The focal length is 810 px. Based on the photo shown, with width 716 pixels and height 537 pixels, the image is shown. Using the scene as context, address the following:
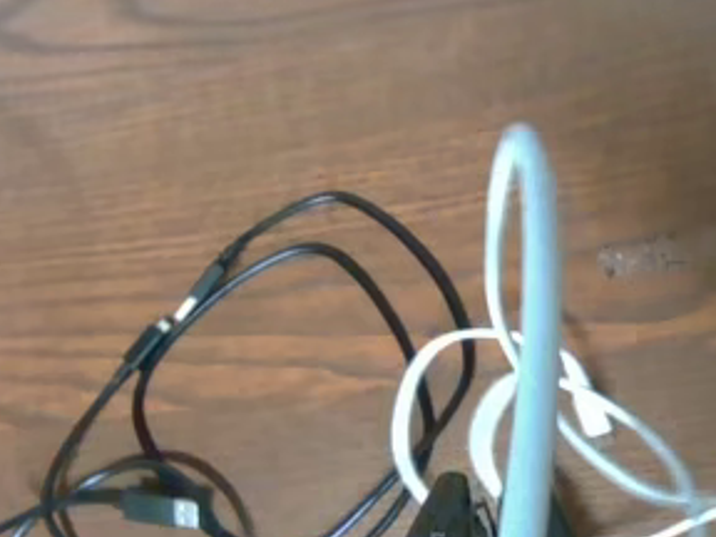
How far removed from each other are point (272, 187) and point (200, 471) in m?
0.14

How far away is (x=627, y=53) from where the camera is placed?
0.38m

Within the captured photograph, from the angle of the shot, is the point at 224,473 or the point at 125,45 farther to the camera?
the point at 125,45

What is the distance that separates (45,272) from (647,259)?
309 millimetres

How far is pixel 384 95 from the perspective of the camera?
0.42m

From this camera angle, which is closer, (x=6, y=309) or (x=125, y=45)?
(x=6, y=309)

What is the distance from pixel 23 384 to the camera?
0.43 m

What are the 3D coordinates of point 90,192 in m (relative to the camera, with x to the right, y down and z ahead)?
(-0.142, -0.041, 0.458)

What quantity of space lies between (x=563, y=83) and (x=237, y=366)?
0.21 metres

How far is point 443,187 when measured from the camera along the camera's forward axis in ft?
1.29

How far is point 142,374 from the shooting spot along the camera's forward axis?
16.19 inches

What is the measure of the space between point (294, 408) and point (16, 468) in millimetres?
145

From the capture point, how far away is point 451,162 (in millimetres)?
394

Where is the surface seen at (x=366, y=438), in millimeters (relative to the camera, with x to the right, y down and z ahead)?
(5, 76, 366)

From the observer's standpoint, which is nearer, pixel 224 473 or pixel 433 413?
pixel 433 413

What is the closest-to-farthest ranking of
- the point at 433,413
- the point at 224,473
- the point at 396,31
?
the point at 433,413 < the point at 224,473 < the point at 396,31

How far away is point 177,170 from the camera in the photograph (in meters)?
0.45

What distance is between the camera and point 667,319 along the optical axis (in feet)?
1.11

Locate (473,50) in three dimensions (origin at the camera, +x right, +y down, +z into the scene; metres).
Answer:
(0.060, -0.112, 0.410)

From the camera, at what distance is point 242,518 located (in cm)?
37.3

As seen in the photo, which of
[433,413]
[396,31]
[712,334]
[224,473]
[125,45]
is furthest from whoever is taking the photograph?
[125,45]

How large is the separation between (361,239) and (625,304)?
0.426ft

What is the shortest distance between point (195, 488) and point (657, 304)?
226 millimetres
